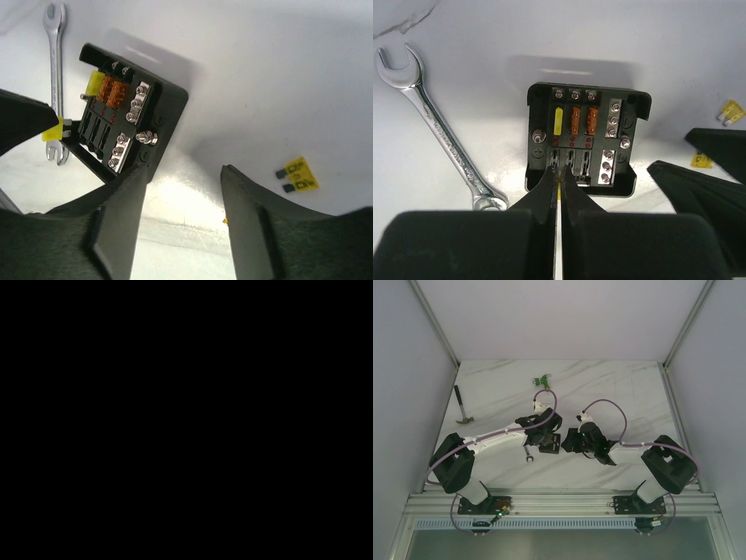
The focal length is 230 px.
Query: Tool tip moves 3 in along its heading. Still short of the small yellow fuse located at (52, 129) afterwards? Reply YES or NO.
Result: NO.
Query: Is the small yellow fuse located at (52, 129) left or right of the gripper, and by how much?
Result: Left 3.5 in.
